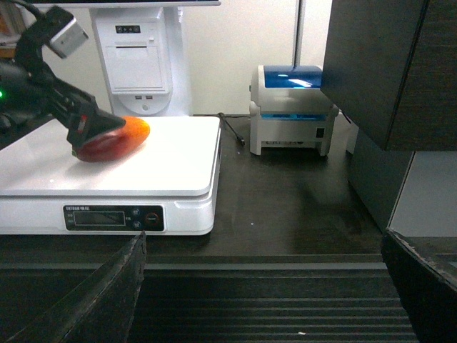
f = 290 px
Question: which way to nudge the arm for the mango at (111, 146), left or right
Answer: left

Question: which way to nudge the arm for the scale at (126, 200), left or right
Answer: left

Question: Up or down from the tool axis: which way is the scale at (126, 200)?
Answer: down

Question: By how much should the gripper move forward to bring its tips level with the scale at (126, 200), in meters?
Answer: approximately 0.226 m

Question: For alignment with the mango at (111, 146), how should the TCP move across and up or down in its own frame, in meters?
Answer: left by 0.186 m, down by 0.096 m

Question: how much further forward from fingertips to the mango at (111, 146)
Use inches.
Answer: approximately 11.6 in

